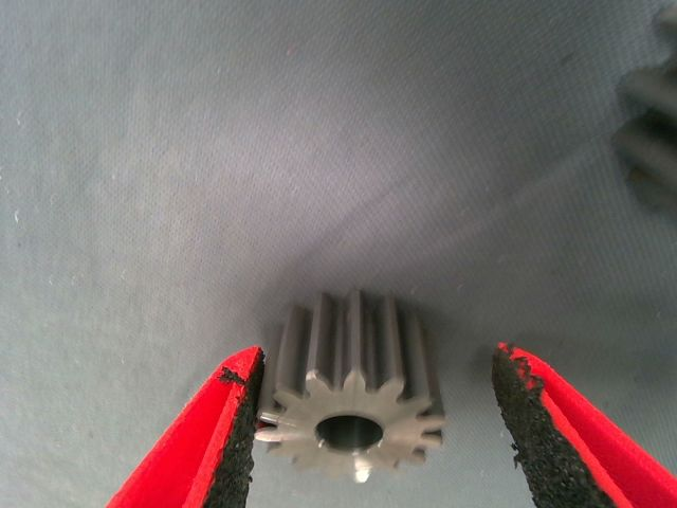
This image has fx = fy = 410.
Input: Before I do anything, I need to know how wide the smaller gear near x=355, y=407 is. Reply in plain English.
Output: That'd be about 1.5 inches.
